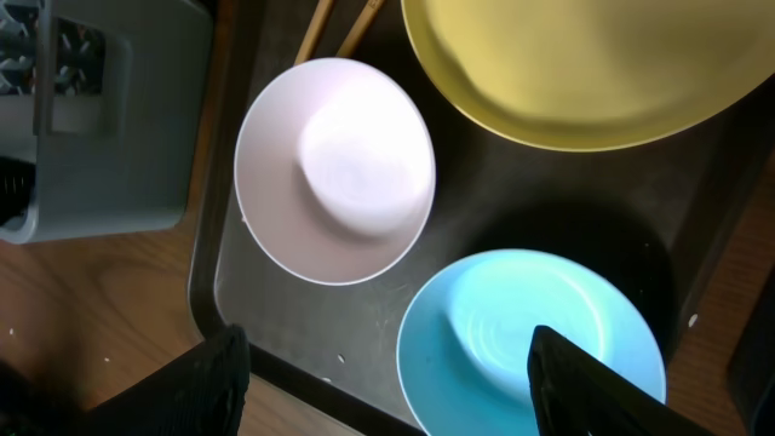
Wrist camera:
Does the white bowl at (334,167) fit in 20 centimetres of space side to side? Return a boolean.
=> true
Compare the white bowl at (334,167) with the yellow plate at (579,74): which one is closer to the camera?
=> the yellow plate
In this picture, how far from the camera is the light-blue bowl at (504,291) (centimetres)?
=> 22.7 centimetres
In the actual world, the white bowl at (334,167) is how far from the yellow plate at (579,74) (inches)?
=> 5.9 inches
